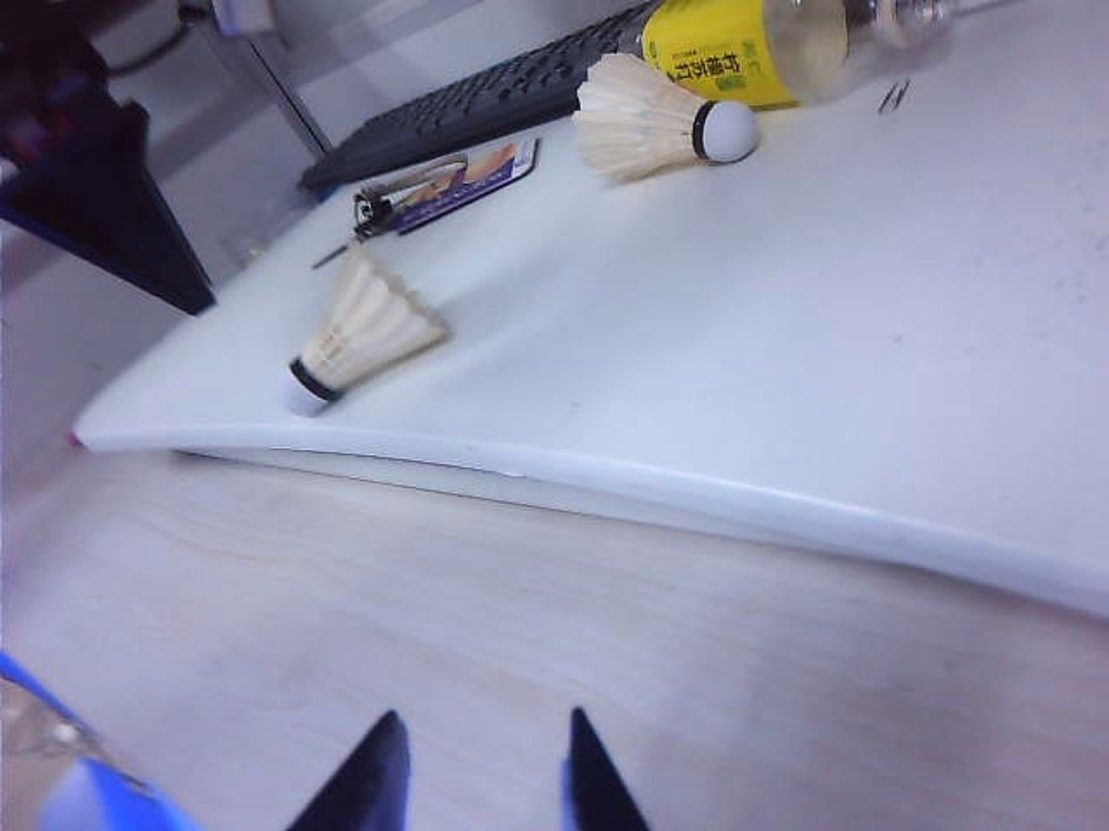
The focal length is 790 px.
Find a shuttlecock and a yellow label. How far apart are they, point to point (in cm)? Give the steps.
Shuttlecock: pixel (642, 125), depth ≈ 38.5 cm
Yellow label: pixel (711, 44), depth ≈ 38.8 cm
Offset across the image ≈ 5.3 cm
Depth offset = 38.8 - 38.5 = 0.3 cm
Distance = sqrt(offset across the image^2 + depth offset^2) = sqrt(5.3^2 + 0.3^2) = 5.3 cm
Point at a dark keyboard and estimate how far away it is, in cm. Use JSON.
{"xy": [525, 90], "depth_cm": 58.0}
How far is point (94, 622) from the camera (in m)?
0.45
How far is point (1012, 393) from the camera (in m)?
0.20
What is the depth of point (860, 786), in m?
0.20
